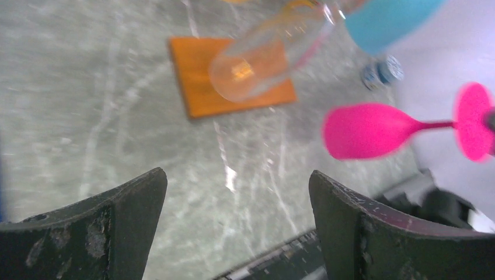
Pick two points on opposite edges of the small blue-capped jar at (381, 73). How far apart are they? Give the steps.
Physical span ~ 6.1 cm
Endpoints: (377, 61), (386, 85)
Span in the image = sqrt((386 - 377)**2 + (85 - 61)**2) = 26 px
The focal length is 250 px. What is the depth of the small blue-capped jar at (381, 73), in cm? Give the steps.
Distance = focal length * physical span / span in the image = 250 * 6.1 / 26 = 58.7 cm
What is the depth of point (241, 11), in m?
0.461
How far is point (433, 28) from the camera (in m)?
0.673
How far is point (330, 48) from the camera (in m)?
0.592
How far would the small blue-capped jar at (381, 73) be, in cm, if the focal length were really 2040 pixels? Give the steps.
Distance = focal length * physical span / span in the image = 2040 * 6.1 / 26 = 478.6 cm
